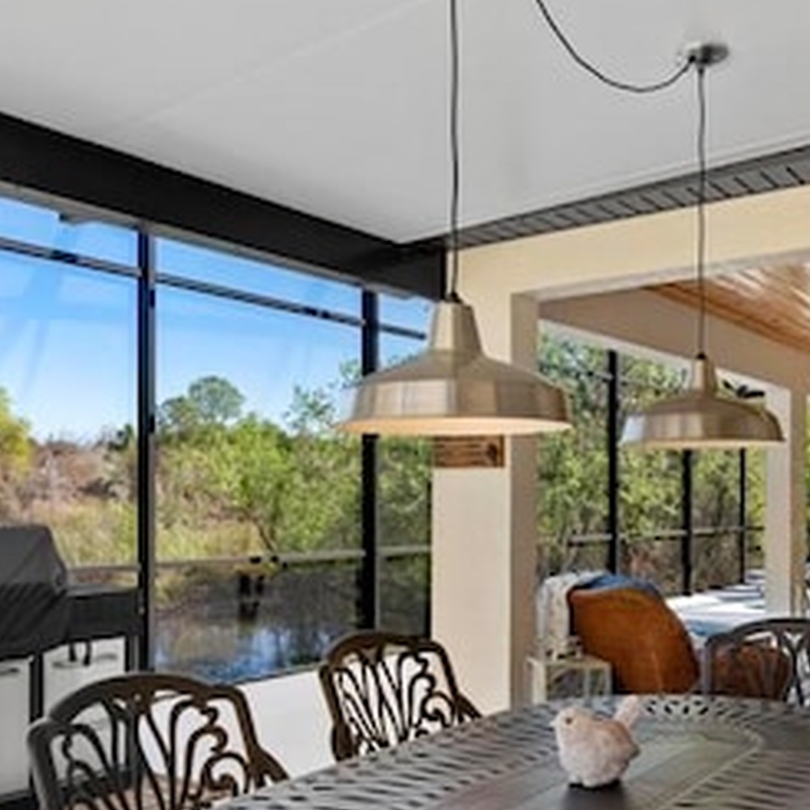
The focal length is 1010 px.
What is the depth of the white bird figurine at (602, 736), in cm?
209.0
